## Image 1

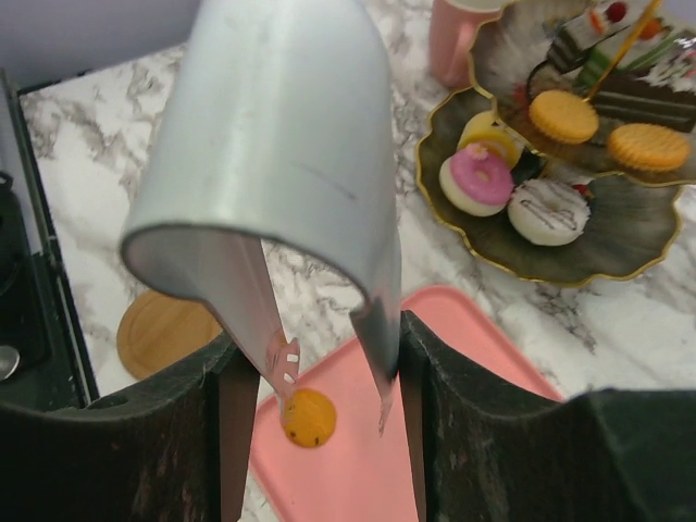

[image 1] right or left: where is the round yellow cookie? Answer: right
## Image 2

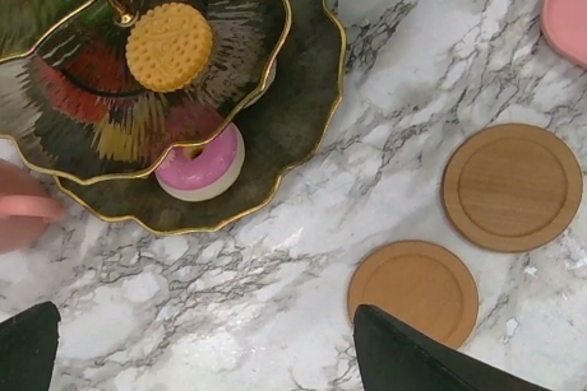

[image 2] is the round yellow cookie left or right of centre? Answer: left
